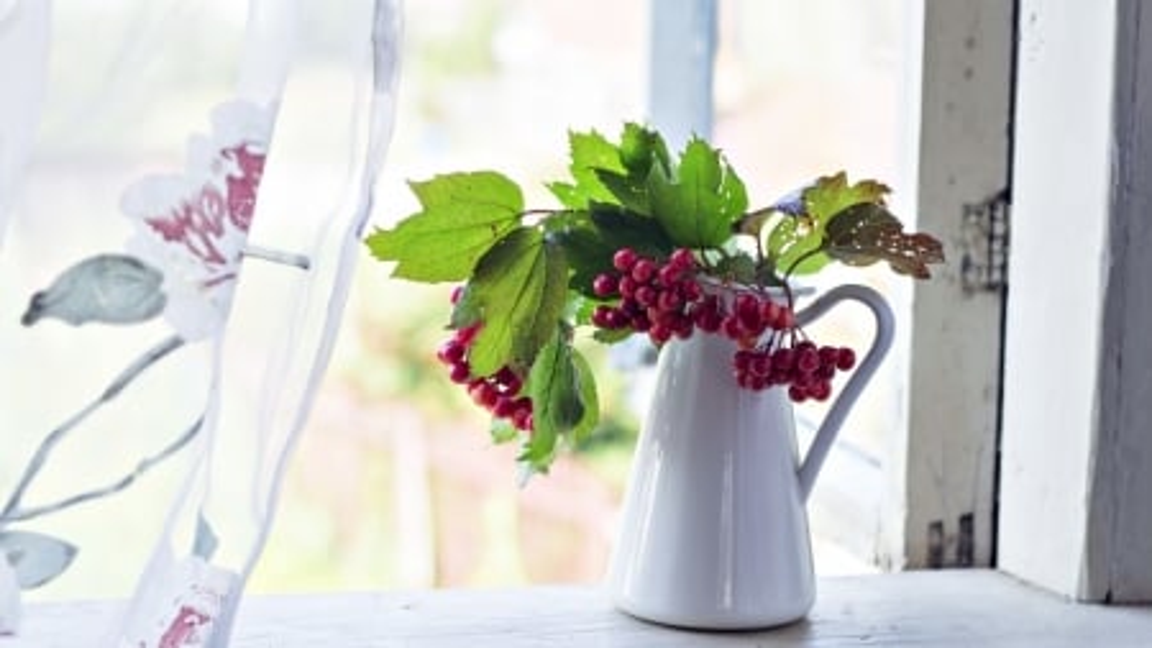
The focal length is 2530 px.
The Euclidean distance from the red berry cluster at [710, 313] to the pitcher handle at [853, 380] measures 0.1m.
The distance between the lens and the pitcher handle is 1.5m.
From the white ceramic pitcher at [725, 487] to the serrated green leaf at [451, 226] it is 0.2m.
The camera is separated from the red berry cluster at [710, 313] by 1.4m.
